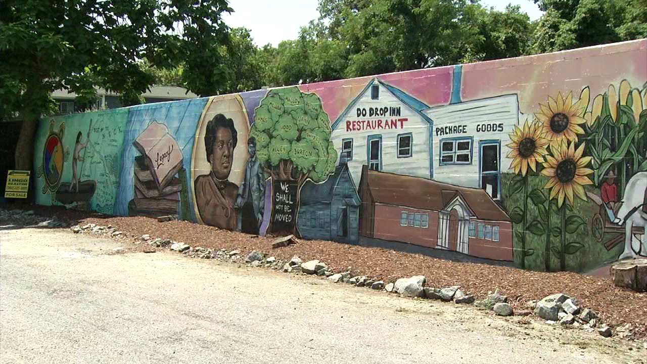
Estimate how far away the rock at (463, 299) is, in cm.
634.0
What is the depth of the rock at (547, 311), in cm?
567.2
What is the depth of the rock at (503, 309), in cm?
589.1
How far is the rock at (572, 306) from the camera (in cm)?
564.1
